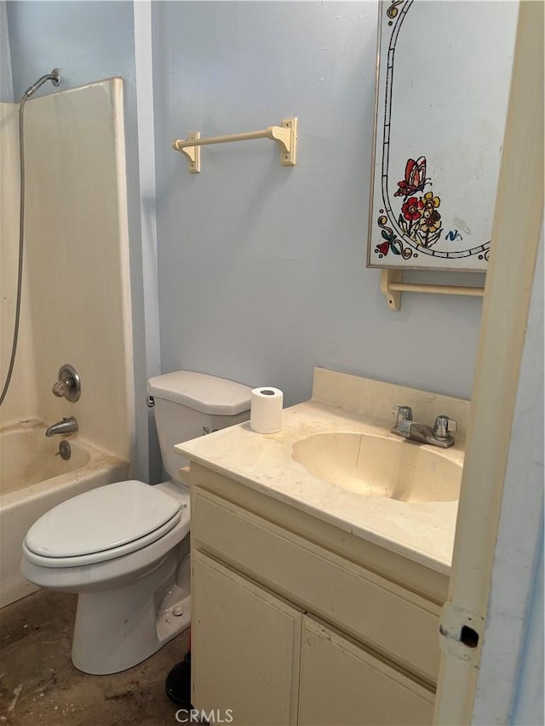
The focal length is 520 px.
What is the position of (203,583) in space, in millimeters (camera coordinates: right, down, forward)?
(-165, 529, 1256)

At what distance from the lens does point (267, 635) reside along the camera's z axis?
112 cm

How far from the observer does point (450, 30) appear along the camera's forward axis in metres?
1.11

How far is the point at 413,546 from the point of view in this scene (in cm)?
85

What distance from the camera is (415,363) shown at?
1353mm

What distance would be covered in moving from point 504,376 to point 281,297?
124 centimetres

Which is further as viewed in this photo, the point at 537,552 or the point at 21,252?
the point at 21,252

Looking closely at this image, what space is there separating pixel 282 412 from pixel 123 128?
1192 millimetres

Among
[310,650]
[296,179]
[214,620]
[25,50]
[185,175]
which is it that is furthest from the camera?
[25,50]

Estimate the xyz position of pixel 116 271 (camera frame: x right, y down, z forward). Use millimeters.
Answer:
(-582, -343, 1949)

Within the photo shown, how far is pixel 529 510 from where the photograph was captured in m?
0.38

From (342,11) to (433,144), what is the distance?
1.48ft

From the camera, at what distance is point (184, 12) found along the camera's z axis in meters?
1.67

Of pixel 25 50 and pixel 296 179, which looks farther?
pixel 25 50

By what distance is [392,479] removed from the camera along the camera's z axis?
4.24 ft

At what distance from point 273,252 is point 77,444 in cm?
125

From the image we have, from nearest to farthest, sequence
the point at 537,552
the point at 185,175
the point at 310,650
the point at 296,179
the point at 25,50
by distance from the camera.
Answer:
the point at 537,552 → the point at 310,650 → the point at 296,179 → the point at 185,175 → the point at 25,50

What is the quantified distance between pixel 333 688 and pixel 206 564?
1.26 ft

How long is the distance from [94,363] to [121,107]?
96 cm

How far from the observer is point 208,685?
1312 millimetres

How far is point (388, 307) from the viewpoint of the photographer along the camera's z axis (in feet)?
4.51

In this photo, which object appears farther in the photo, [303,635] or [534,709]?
[303,635]

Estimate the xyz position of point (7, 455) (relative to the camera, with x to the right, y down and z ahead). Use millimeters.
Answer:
(-1174, 411, 2316)
